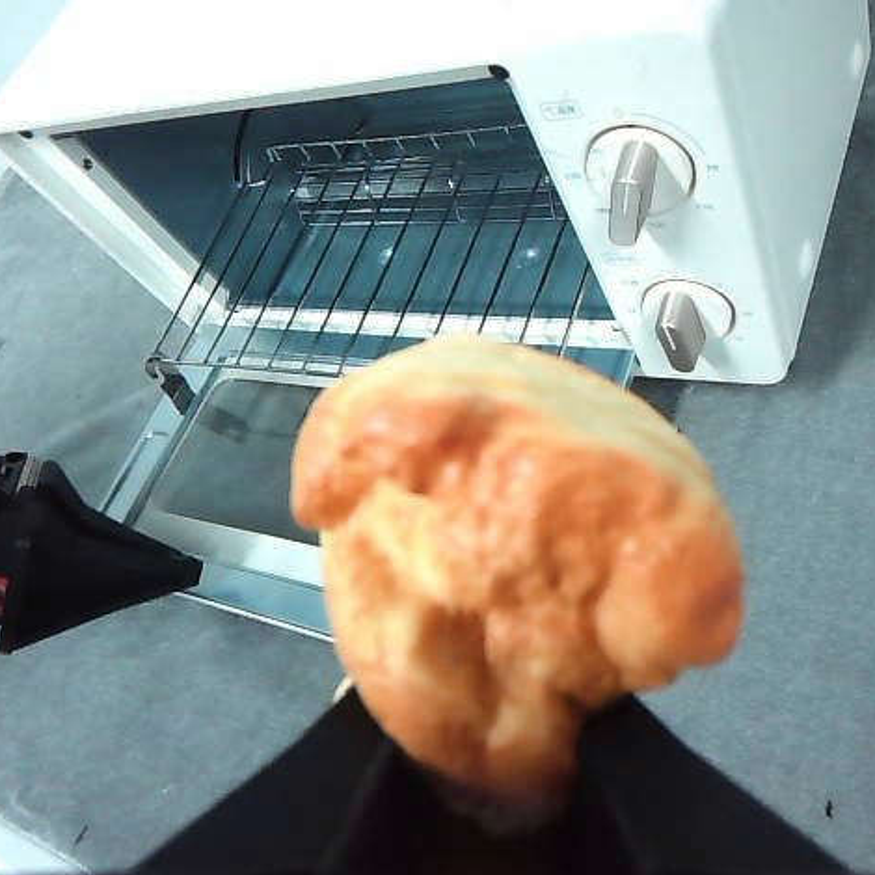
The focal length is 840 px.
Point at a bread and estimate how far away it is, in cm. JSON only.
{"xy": [514, 576], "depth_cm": 7.8}
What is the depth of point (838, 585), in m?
0.331
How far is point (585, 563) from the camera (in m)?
0.080
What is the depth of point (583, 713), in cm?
8.7
